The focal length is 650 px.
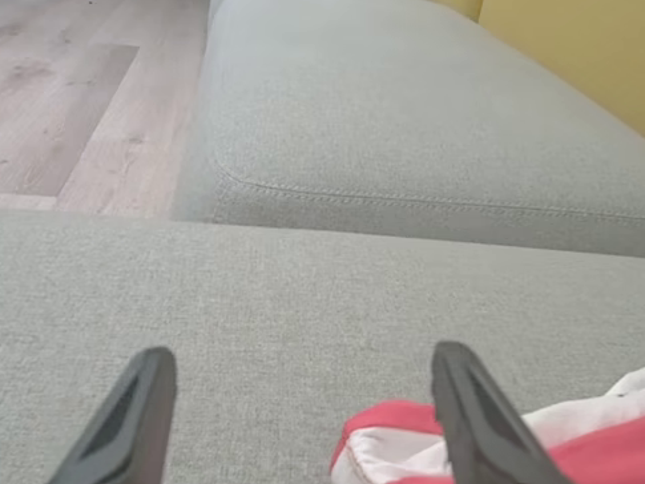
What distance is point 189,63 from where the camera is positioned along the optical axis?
2178 millimetres

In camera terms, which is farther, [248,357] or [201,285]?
[201,285]

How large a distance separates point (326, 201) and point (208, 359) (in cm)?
31.2

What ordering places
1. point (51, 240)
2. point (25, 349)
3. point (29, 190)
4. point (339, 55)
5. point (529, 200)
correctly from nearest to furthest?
point (25, 349), point (51, 240), point (529, 200), point (339, 55), point (29, 190)

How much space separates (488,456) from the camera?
0.262 ft

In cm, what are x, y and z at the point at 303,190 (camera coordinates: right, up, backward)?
(-1.7, 4.4, -58.1)

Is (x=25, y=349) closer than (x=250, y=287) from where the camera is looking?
Yes

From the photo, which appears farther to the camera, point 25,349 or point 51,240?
point 51,240

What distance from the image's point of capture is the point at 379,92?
0.754 meters

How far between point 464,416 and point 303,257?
1.008ft

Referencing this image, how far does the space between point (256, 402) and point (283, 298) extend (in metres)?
0.084

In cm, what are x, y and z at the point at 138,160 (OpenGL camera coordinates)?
(-40.1, 17.8, -143.0)

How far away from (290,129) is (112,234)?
0.938 ft

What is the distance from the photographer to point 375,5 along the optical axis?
1.261m

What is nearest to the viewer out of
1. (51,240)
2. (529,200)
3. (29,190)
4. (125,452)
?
(125,452)

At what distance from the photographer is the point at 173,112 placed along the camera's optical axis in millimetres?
1749

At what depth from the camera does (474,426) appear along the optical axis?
0.085 metres

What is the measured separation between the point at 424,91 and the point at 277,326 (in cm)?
52.6

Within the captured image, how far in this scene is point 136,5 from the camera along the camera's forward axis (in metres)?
2.933

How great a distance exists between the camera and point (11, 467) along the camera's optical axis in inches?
8.74

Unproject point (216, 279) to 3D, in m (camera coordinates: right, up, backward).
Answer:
(-0.058, -0.021, -0.352)

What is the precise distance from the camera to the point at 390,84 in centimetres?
78.8

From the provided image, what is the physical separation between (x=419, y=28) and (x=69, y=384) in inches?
39.53
